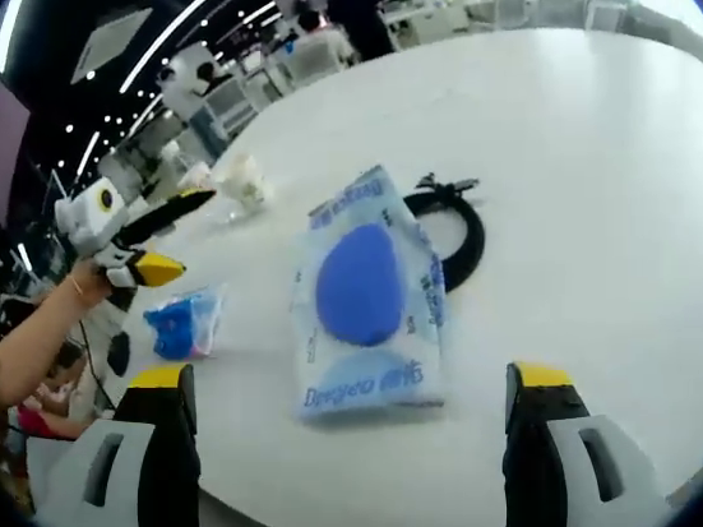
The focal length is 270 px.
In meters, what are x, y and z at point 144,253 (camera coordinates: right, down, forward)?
(-0.175, -0.006, 0.180)

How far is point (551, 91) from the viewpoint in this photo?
0.281 metres

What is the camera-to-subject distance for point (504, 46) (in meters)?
0.466

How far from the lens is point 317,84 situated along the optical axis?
865 mm

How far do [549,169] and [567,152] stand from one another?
1.74 inches

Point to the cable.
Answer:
(451,230)

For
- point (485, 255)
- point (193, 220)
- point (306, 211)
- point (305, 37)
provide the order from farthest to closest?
point (305, 37) → point (193, 220) → point (306, 211) → point (485, 255)

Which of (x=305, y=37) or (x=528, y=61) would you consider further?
(x=305, y=37)

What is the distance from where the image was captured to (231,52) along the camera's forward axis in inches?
94.88

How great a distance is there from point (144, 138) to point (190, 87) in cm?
198.1

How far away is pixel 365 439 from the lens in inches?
6.25

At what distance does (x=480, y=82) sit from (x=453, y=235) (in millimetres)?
374

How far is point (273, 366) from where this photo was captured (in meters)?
0.226

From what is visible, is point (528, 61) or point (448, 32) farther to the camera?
point (448, 32)

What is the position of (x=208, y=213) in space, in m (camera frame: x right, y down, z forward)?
(-0.305, -0.104, 0.514)

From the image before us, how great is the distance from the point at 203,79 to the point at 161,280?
3086 millimetres

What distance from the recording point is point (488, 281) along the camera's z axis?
0.188 meters

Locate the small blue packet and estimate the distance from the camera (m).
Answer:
[184, 323], 0.295 m

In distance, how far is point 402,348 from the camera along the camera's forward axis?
16.5cm
